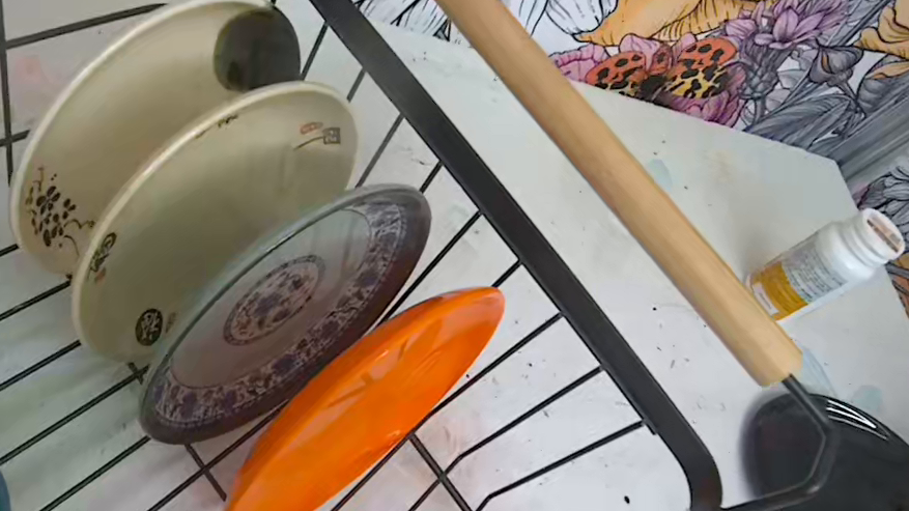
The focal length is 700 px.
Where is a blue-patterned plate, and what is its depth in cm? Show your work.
Location: (318, 279)
Edges: (144, 430), (419, 192)
Size in the image = sqrt((419 - 144)**2 + (430 - 192)**2) = 364 px
True size ~ 14.4 cm
Depth = focal length * true size / size in the image = 700 * 14.4 / 364 = 27.7 cm
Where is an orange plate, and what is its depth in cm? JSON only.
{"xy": [367, 400], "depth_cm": 26.7}
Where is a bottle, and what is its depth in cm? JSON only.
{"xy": [844, 253], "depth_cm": 52.7}
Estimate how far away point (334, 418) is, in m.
0.26
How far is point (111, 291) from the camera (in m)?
0.28
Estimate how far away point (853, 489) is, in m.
0.53
